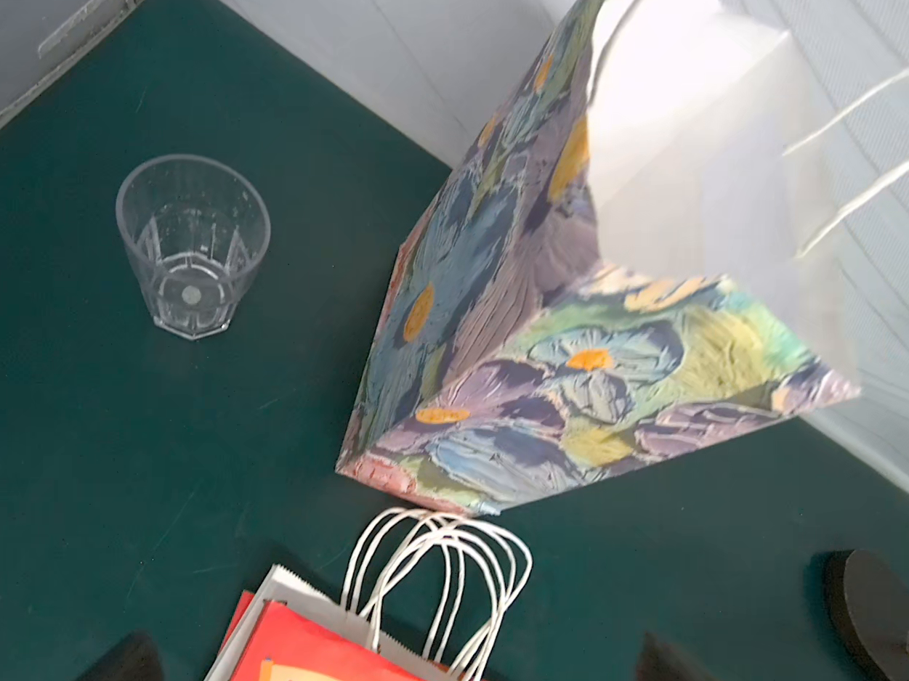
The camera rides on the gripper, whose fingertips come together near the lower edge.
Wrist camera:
If the end effector should aim straight at the floral bag at <519, 359>, what in-plane move is needed?
right by 4.7 cm, then up by 1.4 cm
How much distance separates the camera from the floral bag at <519, 359>?
around 18.4 cm
